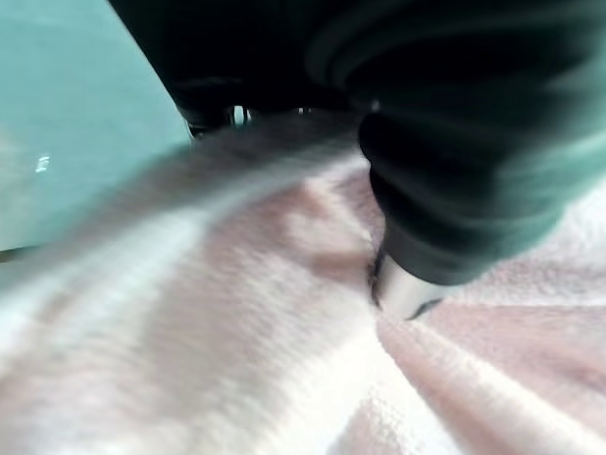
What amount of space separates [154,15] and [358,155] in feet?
0.257

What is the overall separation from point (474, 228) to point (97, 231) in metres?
0.140

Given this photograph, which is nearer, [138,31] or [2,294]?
[138,31]

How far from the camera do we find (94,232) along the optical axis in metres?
0.131

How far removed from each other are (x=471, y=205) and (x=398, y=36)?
3.5cm

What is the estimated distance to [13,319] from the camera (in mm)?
133

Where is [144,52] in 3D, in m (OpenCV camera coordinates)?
(-0.045, -0.050, 0.092)

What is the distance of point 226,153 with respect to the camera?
132mm

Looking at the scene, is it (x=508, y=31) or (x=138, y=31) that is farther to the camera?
(x=138, y=31)

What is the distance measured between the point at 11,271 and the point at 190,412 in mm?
92

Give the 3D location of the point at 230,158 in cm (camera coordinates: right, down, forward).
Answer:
(-3.0, -2.9, 13.1)

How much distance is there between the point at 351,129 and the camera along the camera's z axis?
0.400ft

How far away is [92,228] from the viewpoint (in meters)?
0.130

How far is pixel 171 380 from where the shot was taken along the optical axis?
0.127 meters

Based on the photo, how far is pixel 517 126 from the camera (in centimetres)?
4.7

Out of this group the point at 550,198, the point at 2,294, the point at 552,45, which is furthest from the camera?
the point at 2,294

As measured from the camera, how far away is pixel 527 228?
2.92 inches

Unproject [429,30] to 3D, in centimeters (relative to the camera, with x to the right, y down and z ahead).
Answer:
(1.9, -3.0, 4.8)

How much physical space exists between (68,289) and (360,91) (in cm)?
16.5

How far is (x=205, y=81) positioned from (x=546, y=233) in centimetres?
11.5

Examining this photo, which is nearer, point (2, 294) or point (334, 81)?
point (334, 81)

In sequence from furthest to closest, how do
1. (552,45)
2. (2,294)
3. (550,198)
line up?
1. (2,294)
2. (550,198)
3. (552,45)

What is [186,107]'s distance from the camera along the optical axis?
11.5 cm
